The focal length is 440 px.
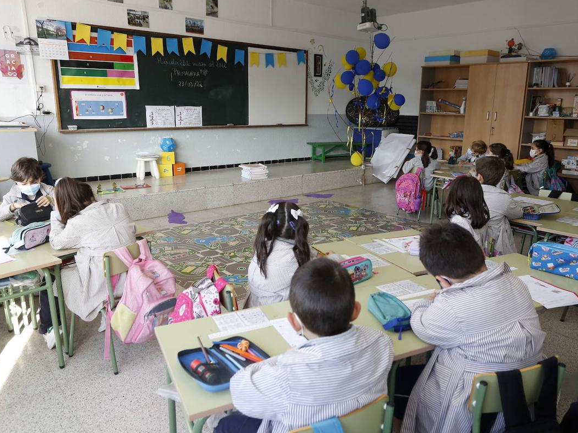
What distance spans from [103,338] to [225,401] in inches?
74.5

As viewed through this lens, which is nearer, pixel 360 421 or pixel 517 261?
pixel 360 421

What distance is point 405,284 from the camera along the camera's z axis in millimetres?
2117

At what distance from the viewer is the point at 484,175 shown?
133 inches

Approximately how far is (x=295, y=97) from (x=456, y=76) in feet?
9.60

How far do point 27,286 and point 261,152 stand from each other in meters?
5.55

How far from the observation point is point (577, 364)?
8.46 feet

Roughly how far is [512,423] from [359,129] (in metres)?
7.16

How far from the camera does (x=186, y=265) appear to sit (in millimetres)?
4035

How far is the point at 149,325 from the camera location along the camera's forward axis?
2.36 m

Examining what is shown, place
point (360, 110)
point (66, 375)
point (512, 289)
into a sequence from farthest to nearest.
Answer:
point (360, 110) > point (66, 375) > point (512, 289)

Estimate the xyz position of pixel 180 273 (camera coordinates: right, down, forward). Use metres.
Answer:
(-0.94, 0.49, 3.86)

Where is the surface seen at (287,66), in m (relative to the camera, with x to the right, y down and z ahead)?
(-0.02, -2.57, 7.61)

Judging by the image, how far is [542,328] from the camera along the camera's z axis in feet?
9.82

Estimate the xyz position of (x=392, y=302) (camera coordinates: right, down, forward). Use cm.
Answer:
(42, 35, 182)

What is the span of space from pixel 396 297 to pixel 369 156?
22.7 ft

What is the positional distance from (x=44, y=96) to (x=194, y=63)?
210 cm

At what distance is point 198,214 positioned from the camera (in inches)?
227

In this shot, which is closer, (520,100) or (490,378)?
(490,378)

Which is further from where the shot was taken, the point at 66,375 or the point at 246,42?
the point at 246,42

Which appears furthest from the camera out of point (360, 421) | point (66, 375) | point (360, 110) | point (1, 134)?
point (360, 110)

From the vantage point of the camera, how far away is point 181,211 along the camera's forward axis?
5756 millimetres

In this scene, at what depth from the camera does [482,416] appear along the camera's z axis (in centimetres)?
151
